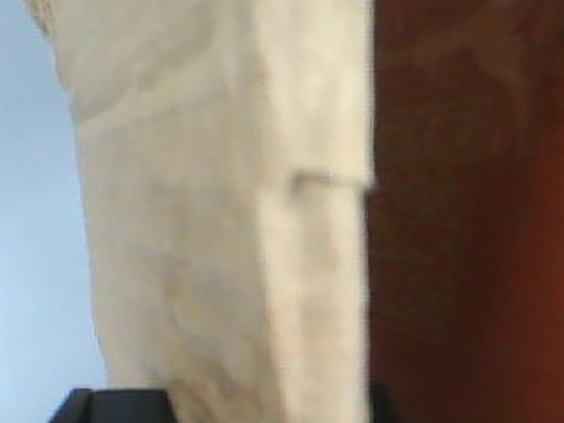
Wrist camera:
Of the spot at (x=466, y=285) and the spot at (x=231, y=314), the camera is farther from the spot at (x=466, y=285).
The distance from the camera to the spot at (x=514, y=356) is 160 millimeters.
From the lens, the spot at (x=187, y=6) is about 85 millimeters away.
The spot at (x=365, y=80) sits 68 millimeters from the camera.
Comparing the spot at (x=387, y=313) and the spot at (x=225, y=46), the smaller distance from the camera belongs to the spot at (x=225, y=46).
